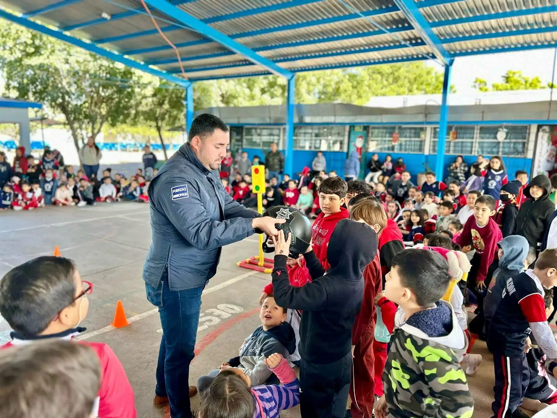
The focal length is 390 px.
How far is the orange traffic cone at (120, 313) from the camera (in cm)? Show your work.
Edges: (119, 300), (119, 328)
True size: about 32.0 cm
Size in the image = 328 - 300 = 28 px
Depth = focal length * true size / size in the image = 390 * 32.0 / 28 = 445.7 cm
